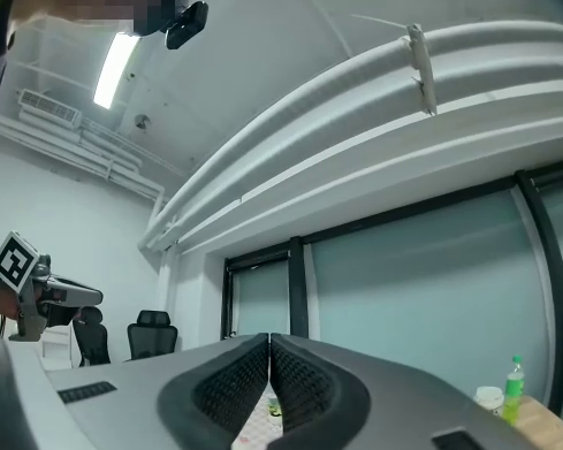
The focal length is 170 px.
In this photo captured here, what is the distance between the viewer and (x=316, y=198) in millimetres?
1065

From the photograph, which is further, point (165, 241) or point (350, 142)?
point (165, 241)

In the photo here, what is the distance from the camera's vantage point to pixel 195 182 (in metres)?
1.049

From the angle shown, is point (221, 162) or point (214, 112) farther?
point (214, 112)

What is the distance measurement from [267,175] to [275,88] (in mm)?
1270

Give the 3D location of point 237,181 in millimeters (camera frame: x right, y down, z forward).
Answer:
(-273, -280, 1073)

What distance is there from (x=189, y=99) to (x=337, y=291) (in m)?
2.348

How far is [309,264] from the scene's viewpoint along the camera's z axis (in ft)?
4.237

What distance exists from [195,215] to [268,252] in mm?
715

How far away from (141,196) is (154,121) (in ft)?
3.659

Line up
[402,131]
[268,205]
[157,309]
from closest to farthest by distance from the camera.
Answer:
[402,131] → [268,205] → [157,309]

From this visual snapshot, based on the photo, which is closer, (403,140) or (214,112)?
(403,140)

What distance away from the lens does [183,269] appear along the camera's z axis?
1914 millimetres

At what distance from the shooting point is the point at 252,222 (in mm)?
1366

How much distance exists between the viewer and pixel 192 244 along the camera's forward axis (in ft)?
6.353

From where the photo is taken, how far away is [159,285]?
1.747 m

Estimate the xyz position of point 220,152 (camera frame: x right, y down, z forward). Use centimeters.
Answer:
(-32.8, -40.3, 89.8)

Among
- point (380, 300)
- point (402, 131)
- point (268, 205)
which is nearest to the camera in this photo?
point (402, 131)

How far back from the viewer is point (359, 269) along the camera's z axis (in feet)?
3.479

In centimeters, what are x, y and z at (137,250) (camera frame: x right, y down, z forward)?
(-195.0, 29.5, 191.9)

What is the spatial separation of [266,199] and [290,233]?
30.6cm

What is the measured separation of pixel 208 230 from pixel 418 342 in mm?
1885

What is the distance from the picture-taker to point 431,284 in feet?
2.512
